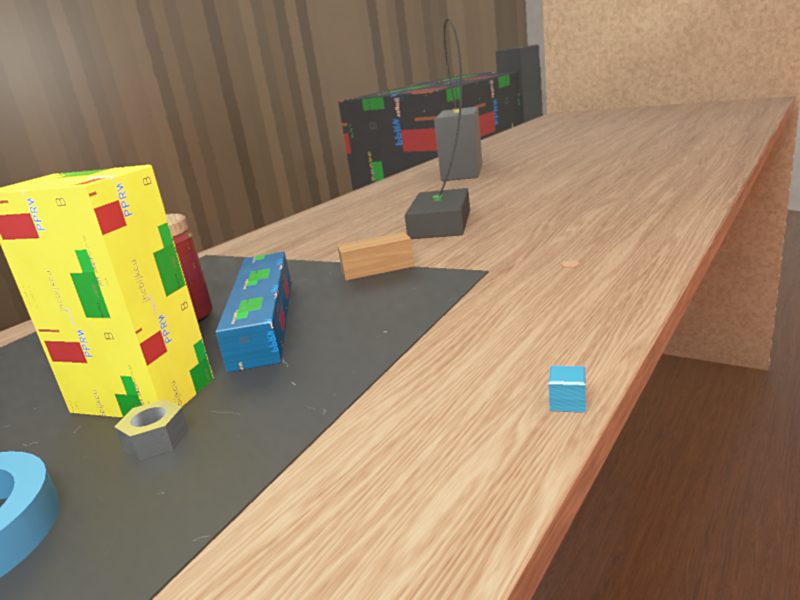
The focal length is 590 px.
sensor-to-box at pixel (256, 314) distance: 50 cm
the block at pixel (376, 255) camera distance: 67 cm
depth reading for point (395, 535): 30 cm
